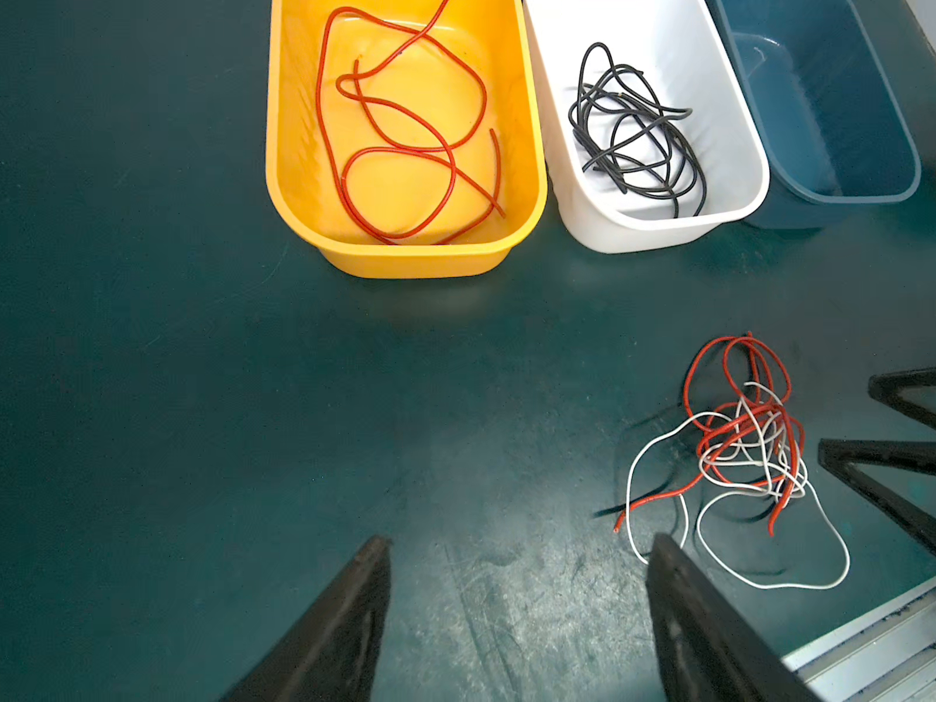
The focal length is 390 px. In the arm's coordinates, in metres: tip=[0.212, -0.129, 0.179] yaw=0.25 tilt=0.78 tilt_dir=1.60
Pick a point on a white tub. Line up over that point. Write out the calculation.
White tub: pixel (658, 35)
Where the gripper would land: (455, 502)
Gap right in the picture ≈ 0.174 m
Gap up in the picture ≈ 0.386 m
Picture right, in the arm's axes = (cos(yaw), sin(yaw)) = (cos(0.25), sin(0.25)) = (0.969, 0.247)
Picture up, in the arm's axes = (-sin(yaw), cos(yaw)) = (-0.247, 0.969)
Move = gap right * picture right + gap up * picture up = 0.174 * (0.969, 0.247) + 0.386 * (-0.247, 0.969) = (0.073, 0.417) m
Goal = tip + move = (0.212, -0.129) + (0.073, 0.417) = (0.285, 0.288) m
Distance to move = sqrt(0.073^2 + 0.417^2) = 0.423 m
Already lined up (within 0.02 m)? 0.423 >= 0.02, so no
